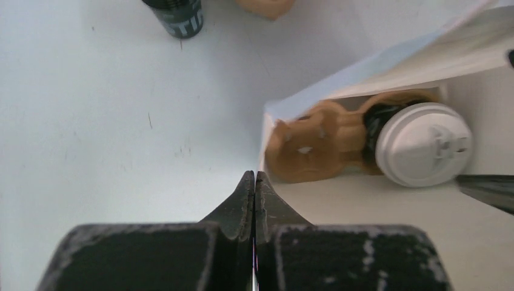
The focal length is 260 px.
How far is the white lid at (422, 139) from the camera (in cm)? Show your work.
Real span: about 8.8 cm
Opposite edges: (419, 104), (427, 185)
Span in pixels = sqrt((427 - 419)^2 + (185 - 104)^2) = 81 px
Depth = focal length * real span / span in pixels = 260 * 8.8 / 81 = 28.2 cm
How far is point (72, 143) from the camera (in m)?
0.403
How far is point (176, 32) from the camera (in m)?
0.410
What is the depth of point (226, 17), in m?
0.448
